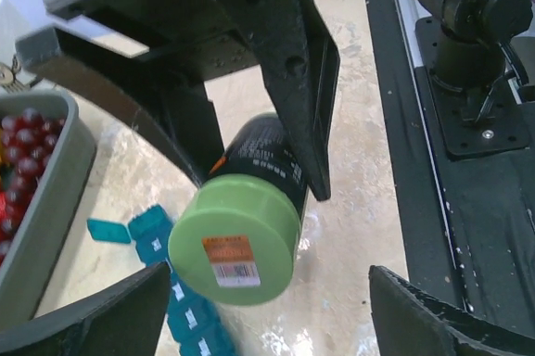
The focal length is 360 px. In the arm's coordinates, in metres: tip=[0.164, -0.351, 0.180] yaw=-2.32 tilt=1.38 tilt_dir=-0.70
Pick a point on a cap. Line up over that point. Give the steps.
Cap: pixel (235, 247)
Spot straight below the gripper: (268, 276)
Error right in the image ~ -0.007 m
Error up in the image ~ 0.004 m
Image right, in the arm's axes = (cos(yaw), sin(yaw)) = (cos(-2.32), sin(-2.32)) = (-0.681, -0.732)
Image up, in the arm's axes = (-sin(yaw), cos(yaw)) = (0.732, -0.681)
Move = error right * image right + error up * image up = -0.007 * (-0.681, -0.732) + 0.004 * (0.732, -0.681) = (0.008, 0.002) m
New position = tip + move = (0.164, -0.351) + (0.008, 0.002) = (0.172, -0.349) m
Length of the move = sqrt(0.008**2 + 0.002**2) = 0.008 m
Already lined up (within 0.02 m)? 0.008 < 0.02, so yes
